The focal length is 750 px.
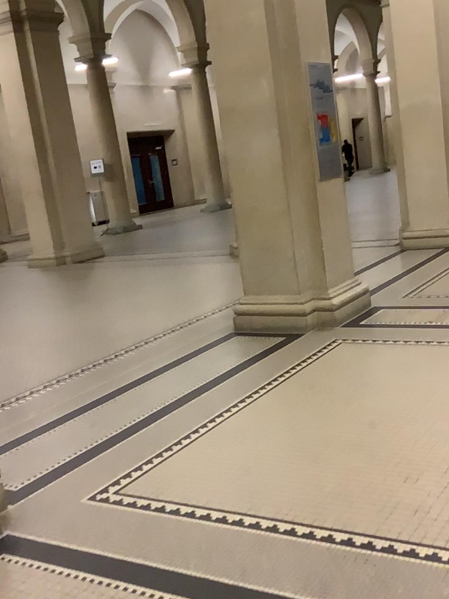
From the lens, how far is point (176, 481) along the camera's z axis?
346cm

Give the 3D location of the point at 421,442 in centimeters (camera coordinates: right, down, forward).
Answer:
(93, 67, 350)

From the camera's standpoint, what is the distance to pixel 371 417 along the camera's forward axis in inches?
154

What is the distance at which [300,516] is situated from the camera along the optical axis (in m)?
2.96

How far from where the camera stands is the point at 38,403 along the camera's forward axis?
4.88 metres

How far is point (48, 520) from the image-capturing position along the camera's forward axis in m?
3.27

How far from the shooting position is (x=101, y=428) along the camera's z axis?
4300 mm

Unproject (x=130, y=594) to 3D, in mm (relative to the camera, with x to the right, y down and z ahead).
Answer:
(-321, 1016, 2619)

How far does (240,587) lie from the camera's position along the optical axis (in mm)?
2547

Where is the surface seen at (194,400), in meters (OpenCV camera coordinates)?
(-0.18, 0.61, 4.58)

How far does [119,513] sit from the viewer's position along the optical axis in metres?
3.23

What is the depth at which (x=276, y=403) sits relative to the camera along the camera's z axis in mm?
4329
